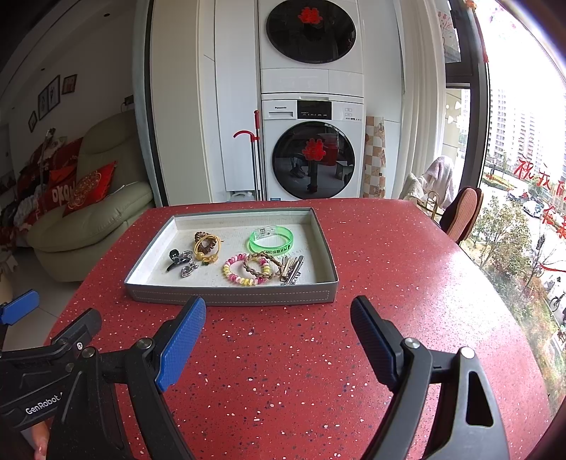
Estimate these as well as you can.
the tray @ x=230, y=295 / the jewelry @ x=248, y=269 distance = 5.9 centimeters
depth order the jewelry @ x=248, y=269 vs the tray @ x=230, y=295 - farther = The jewelry
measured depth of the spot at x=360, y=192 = 138.0 centimeters
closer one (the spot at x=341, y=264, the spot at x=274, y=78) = The spot at x=341, y=264
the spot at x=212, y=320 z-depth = 24.8 centimeters
